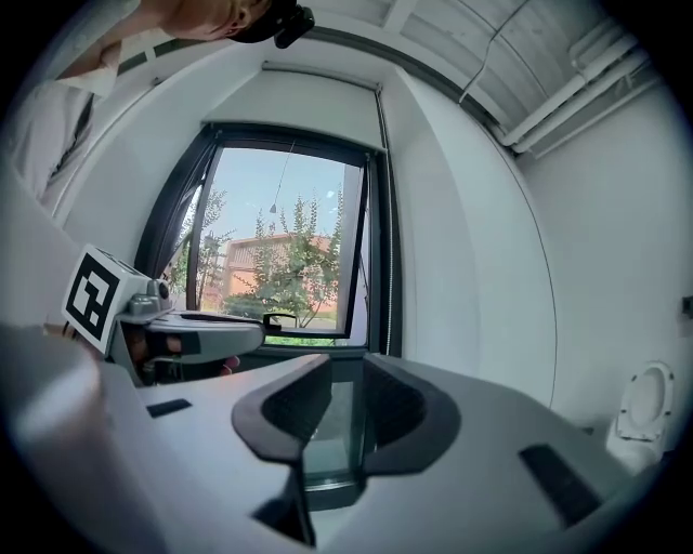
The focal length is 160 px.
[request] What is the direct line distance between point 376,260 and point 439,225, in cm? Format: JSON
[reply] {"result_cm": 20.6}
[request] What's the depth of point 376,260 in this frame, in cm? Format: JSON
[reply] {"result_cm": 48.8}
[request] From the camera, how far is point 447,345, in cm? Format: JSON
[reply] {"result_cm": 27.5}
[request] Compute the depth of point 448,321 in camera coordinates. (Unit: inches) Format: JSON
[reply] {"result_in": 11.2}
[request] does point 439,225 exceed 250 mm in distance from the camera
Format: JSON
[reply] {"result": true}
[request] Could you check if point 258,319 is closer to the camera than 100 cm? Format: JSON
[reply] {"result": true}
